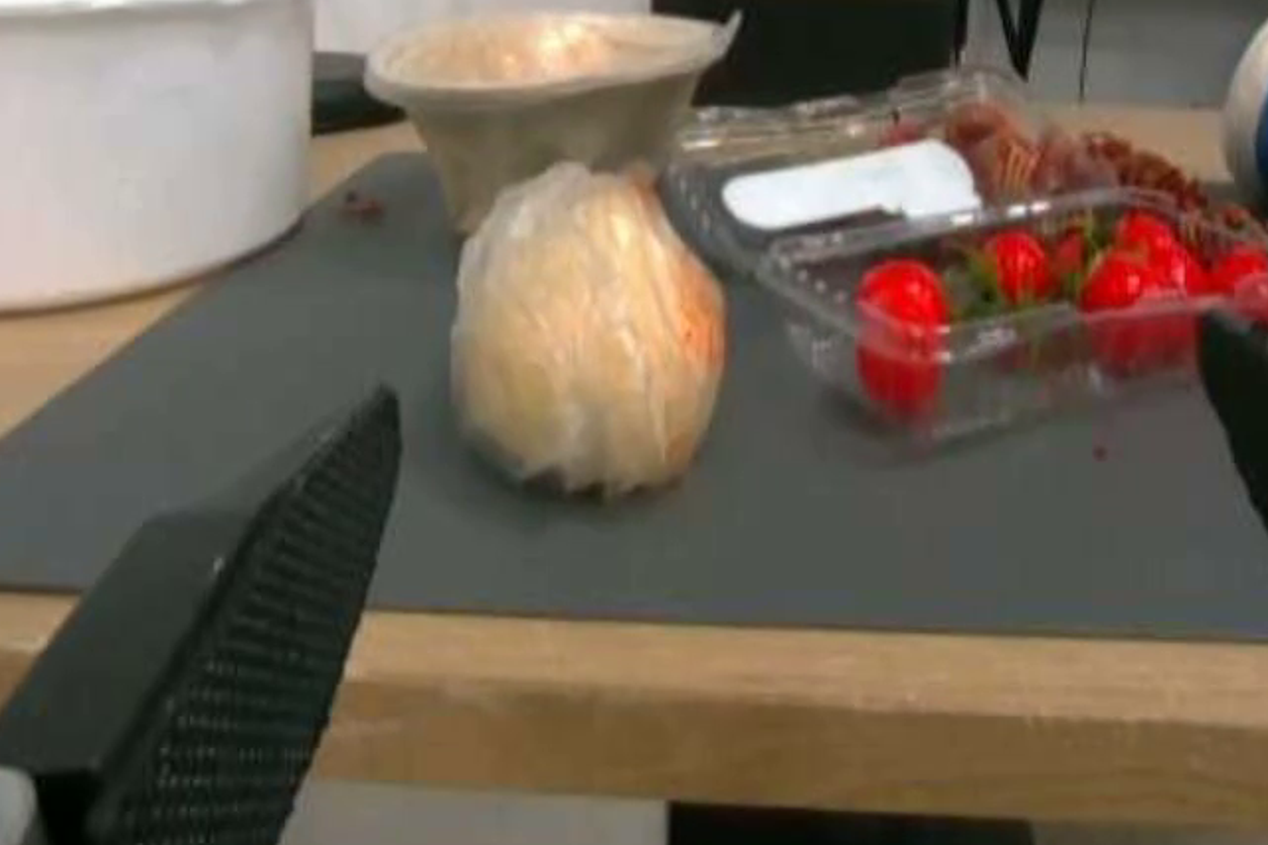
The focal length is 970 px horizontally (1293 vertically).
Do you know how wide the pale wrinkly ball is in mm? Return JSON.
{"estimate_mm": 74}
How much distance lies between the beige bowl at 511,97 and the pale wrinkly ball at 590,315, point to point in mm? Return JSON.
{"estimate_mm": 152}
Work out how far the pale wrinkly ball is from the camera's viewpoint. Give it in mm. Return JSON.
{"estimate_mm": 248}
